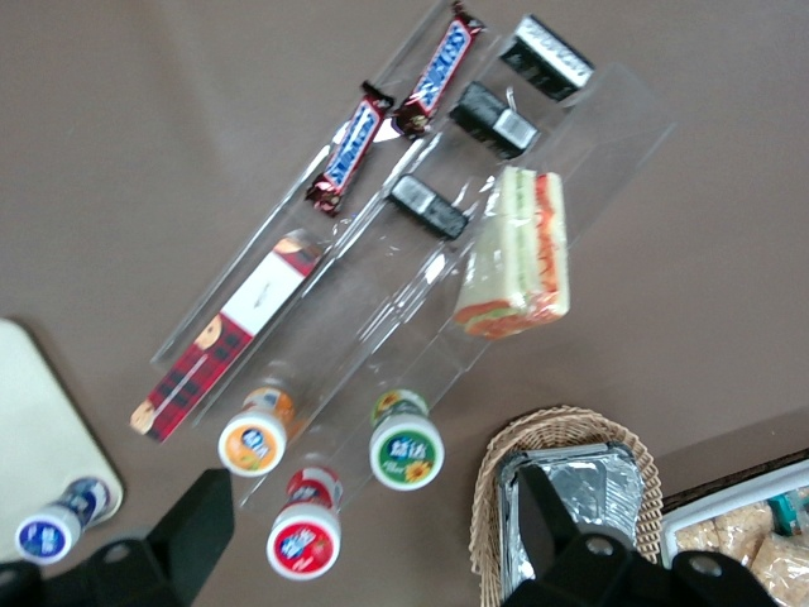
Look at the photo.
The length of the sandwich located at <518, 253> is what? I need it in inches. 5.7 inches
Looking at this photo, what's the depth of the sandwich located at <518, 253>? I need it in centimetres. 34.9 centimetres
